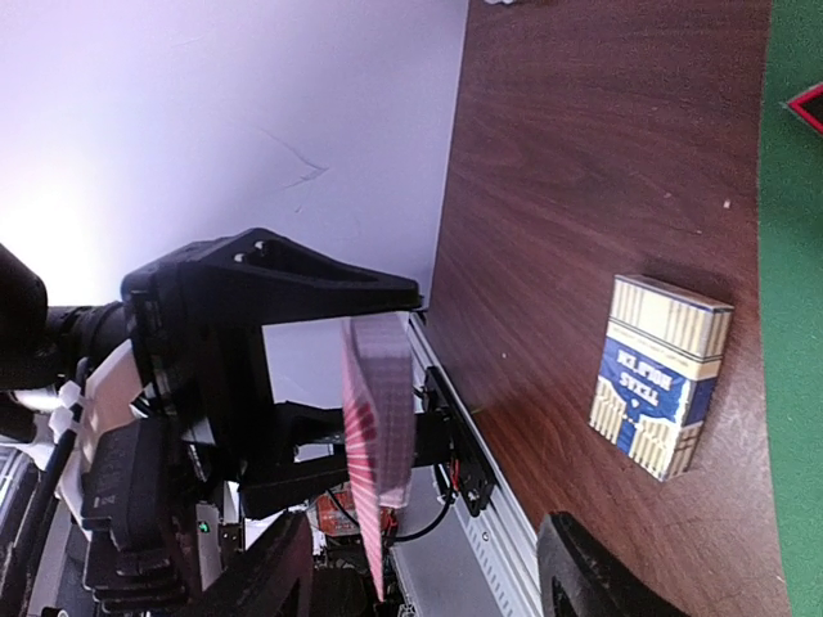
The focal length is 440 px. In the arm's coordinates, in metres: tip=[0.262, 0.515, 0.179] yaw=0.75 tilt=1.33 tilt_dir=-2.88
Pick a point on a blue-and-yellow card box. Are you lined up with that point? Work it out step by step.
Blue-and-yellow card box: pixel (666, 330)
Spot straight below the gripper: (425, 538)
Error right in the picture ≈ -0.055 m (as if seen from straight overhead; perspective puts the point's pixel right of the landing spot)
Error up in the picture ≈ 0.045 m
Picture right, in the arm's axes = (cos(yaw), sin(yaw)) = (cos(0.75), sin(0.75)) = (0.732, 0.682)
Picture up, in the arm's axes = (-sin(yaw), cos(yaw)) = (-0.682, 0.732)
Move = error right × picture right + error up × picture up = -0.055 × (0.732, 0.682) + 0.045 × (-0.682, 0.732) = (-0.071, -0.005) m
New position = tip + move = (0.262, 0.515) + (-0.071, -0.005) = (0.191, 0.510) m
Distance to move = √((-0.071)² + (-0.005)²) = 0.071 m
Lined up (within 0.02 m)? 0.071 ≥ 0.02, so no
